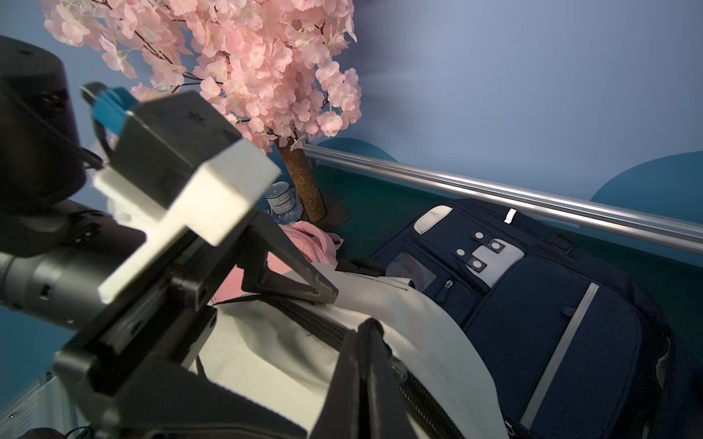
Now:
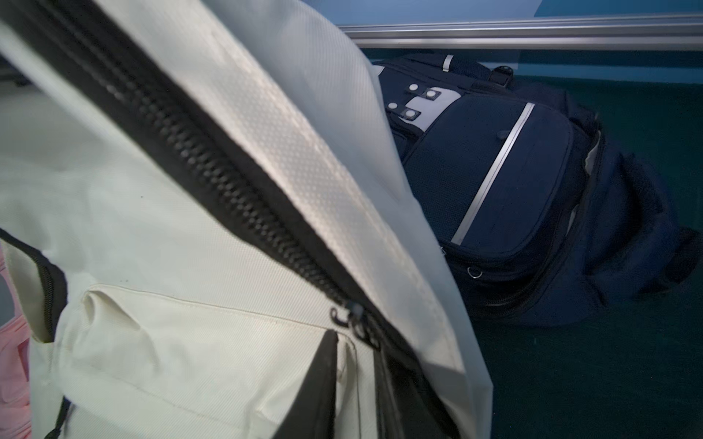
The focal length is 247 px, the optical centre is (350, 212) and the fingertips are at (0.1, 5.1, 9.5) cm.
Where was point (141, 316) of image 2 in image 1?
out of view
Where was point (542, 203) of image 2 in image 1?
[612, 408]
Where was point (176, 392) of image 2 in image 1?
out of view
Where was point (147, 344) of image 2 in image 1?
out of view
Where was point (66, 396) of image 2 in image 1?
out of view
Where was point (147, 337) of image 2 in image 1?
out of view
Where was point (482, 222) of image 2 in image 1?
[549, 410]
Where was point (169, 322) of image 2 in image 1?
out of view
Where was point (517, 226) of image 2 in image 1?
[587, 427]
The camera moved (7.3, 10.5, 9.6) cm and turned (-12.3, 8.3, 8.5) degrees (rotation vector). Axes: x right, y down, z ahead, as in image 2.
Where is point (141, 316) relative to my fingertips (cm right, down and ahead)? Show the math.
Same point in image 1: out of view, so can't triangulate
Depth ≈ 17.3 cm
Right of the camera ≈ -14.7 cm
Down from the camera ≈ 6.9 cm
Offset = (right, down, depth) − fingertips = (-14.7, 6.9, 17.3) − (0.1, 5.1, 9.5) = (-14.8, 1.8, 7.8) cm
Is that point where the fingertips would close? no
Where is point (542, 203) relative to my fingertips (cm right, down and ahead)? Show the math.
Same point in image 1: (612, 408)
Lens distortion: small, but non-square pixels can throw off triangulation
Depth ≈ 26.1 cm
Right of the camera ≈ 20.4 cm
Down from the camera ≈ -0.8 cm
Offset = (right, down, depth) − fingertips = (20.4, -0.8, 26.1) − (0.1, 5.1, 9.5) = (20.3, -5.9, 16.6) cm
Is that point where the fingertips would close? no
